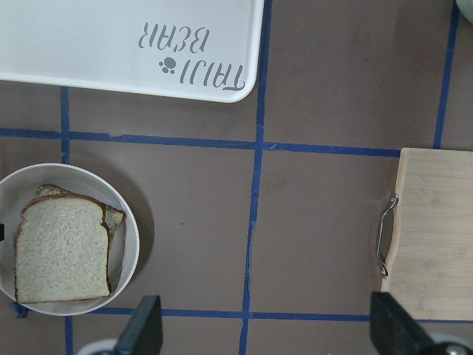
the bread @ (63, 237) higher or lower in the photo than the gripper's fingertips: Higher
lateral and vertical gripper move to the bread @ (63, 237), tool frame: Left: 0.221 metres, down: 0.035 metres
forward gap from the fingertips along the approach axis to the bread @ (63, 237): 0.246 metres
